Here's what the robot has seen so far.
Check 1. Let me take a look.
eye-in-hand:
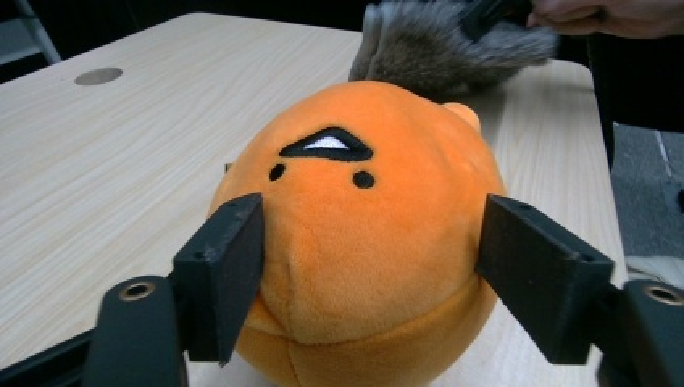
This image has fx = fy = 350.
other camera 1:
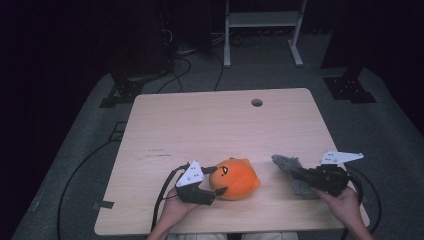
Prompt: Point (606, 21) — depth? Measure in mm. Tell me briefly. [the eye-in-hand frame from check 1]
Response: 278 mm.

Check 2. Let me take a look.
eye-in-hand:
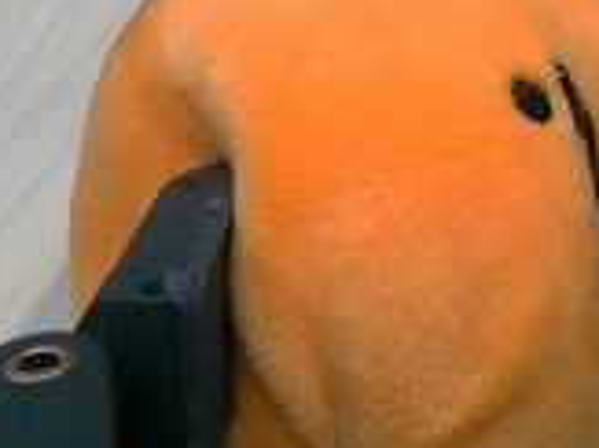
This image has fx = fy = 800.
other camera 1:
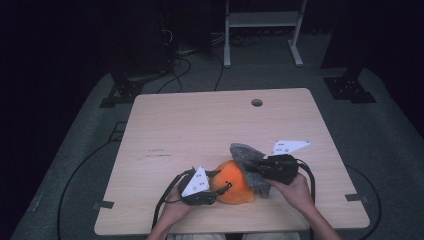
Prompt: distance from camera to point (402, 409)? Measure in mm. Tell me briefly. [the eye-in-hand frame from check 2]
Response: 75 mm or so.

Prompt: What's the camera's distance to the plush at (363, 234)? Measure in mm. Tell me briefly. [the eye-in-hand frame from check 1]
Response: 84 mm, roughly.

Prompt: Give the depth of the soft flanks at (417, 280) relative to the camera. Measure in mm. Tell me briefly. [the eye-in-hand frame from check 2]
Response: About 77 mm from the camera.

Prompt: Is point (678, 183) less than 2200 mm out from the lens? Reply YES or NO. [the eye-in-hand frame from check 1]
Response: YES

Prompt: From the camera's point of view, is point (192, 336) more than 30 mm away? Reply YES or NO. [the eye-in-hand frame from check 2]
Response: YES

